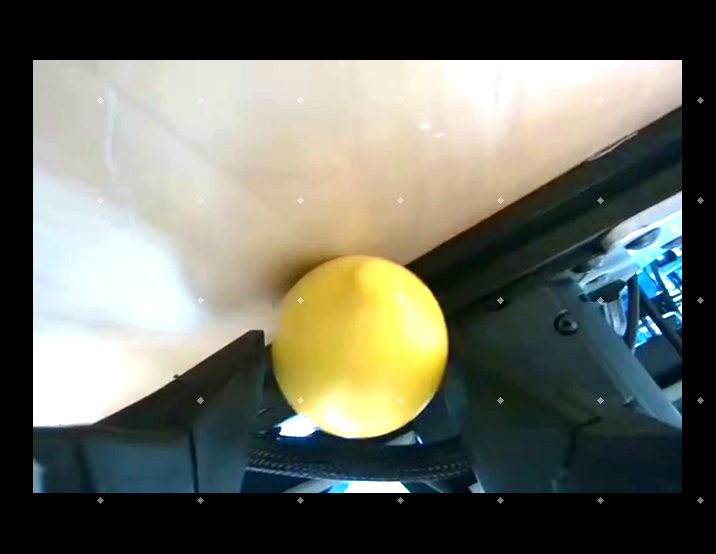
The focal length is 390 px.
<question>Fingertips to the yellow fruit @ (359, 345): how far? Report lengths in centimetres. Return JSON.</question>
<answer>{"estimate_cm": 2.8}</answer>
